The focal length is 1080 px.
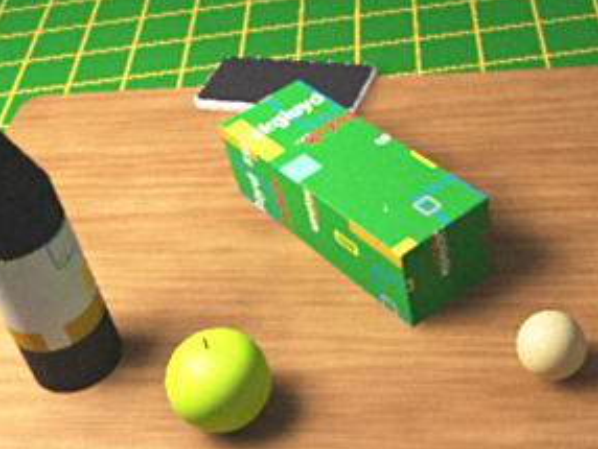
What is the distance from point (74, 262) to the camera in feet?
2.132

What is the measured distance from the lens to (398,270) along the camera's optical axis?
2.133 ft

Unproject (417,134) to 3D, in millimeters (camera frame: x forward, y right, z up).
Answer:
(829, 91, 69)

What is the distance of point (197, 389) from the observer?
2.007ft

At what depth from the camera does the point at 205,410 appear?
2.011ft

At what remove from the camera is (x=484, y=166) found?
786mm

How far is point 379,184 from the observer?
2.268 feet

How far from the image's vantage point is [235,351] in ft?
2.035

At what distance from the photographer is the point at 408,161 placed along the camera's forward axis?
2.307 ft

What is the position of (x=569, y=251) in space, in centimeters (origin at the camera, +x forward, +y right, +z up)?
(70.3, 17.8, -1.8)

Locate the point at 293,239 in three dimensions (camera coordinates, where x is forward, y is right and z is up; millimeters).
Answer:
(765, -3, -10)

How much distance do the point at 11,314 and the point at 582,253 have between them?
14.14 inches

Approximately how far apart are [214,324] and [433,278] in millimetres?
151

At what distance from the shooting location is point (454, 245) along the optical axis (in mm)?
664
